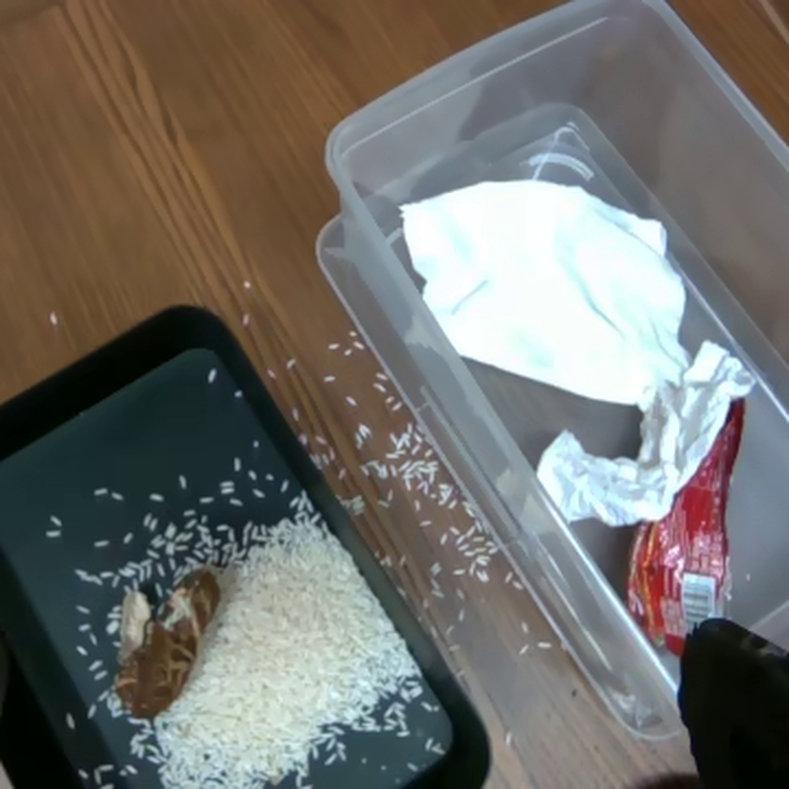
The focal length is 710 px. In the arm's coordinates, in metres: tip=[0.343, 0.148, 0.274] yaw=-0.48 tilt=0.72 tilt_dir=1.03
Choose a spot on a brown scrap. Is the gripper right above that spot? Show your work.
Brown scrap: pixel (165, 643)
Going straight down, the gripper lands at: (313, 604)
Offset right in the image ~ -0.070 m
Offset up in the image ~ -0.019 m
Image right, in the arm's axes = (cos(yaw), sin(yaw)) = (cos(-0.48), sin(-0.48)) = (0.887, -0.462)
Image up, in the arm's axes = (-sin(yaw), cos(yaw)) = (0.462, 0.887)
Move = offset right * image right + offset up * image up = -0.070 * (0.887, -0.462) + (-0.019) * (0.462, 0.887) = (-0.071, 0.015) m
Target = tip + move = (0.343, 0.148) + (-0.071, 0.015) = (0.272, 0.163) m
Distance to move = sqrt((-0.071)**2 + 0.015**2) = 0.073 m
Lined up (within 0.02 m)? 0.073 >= 0.02, so no
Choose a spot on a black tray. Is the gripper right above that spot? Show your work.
Black tray: pixel (18, 527)
Going straight down, the gripper lands at: (313, 604)
Offset right in the image ~ -0.154 m
Offset up in the image ~ 0.037 m
Image right, in the arm's axes = (cos(yaw), sin(yaw)) = (cos(-0.48), sin(-0.48)) = (0.887, -0.462)
Image up, in the arm's axes = (-sin(yaw), cos(yaw)) = (0.462, 0.887)
Move = offset right * image right + offset up * image up = -0.154 * (0.887, -0.462) + 0.037 * (0.462, 0.887) = (-0.120, 0.104) m
Target = tip + move = (0.343, 0.148) + (-0.120, 0.104) = (0.223, 0.252) m
Distance to move = sqrt((-0.120)**2 + 0.104**2) = 0.159 m
Lined up (within 0.02 m)? 0.159 >= 0.02, so no
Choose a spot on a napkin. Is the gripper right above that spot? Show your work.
Napkin: pixel (542, 286)
Going straight down, the gripper lands at: (313, 604)
Offset right in the image ~ 0.122 m
Offset up in the image ~ 0.169 m
Image right, in the arm's axes = (cos(yaw), sin(yaw)) = (cos(-0.48), sin(-0.48)) = (0.887, -0.462)
Image up, in the arm's axes = (-sin(yaw), cos(yaw)) = (0.462, 0.887)
Move = offset right * image right + offset up * image up = 0.122 * (0.887, -0.462) + 0.169 * (0.462, 0.887) = (0.186, 0.094) m
Target = tip + move = (0.343, 0.148) + (0.186, 0.094) = (0.529, 0.242) m
Distance to move = sqrt(0.186**2 + 0.094**2) = 0.208 m
Lined up (within 0.02 m)? 0.208 >= 0.02, so no
